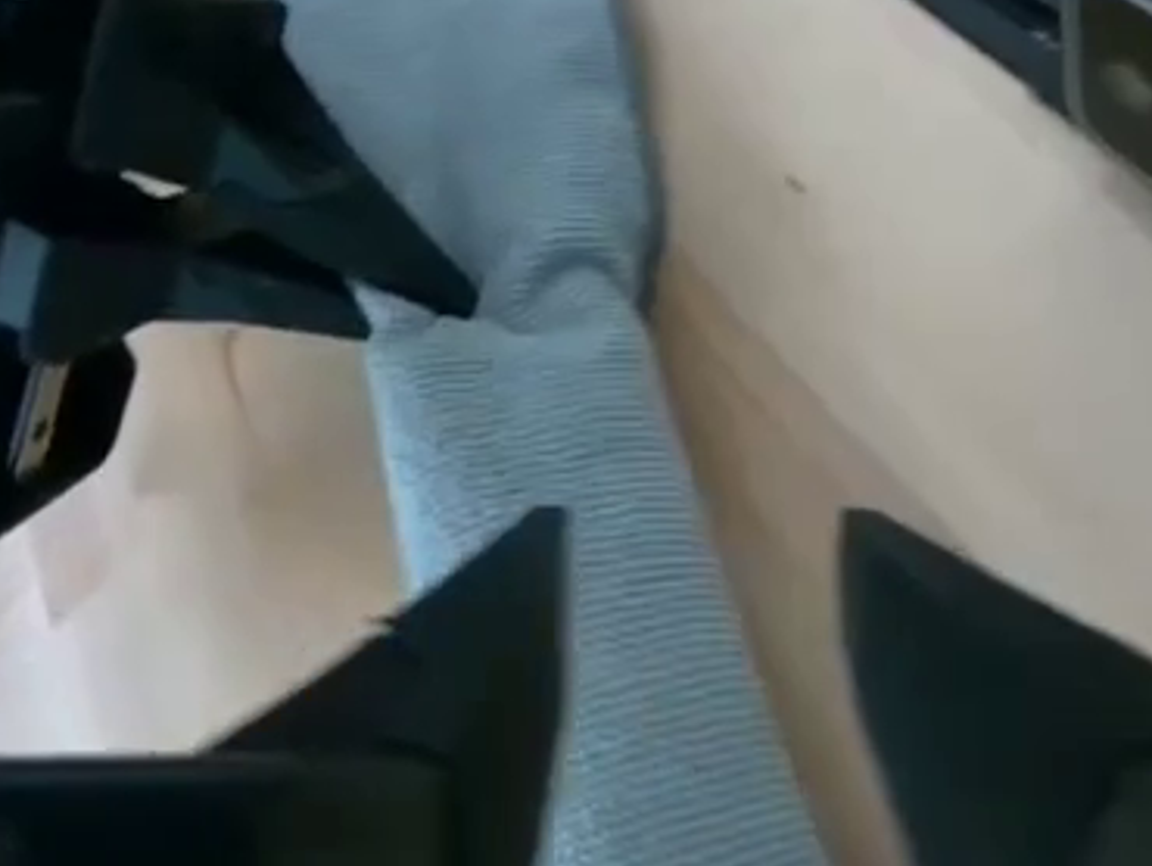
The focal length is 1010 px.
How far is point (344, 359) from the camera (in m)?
0.27
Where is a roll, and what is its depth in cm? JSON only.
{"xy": [605, 552], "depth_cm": 17.8}
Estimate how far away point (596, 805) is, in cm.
16.0
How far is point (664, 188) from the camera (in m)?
0.24
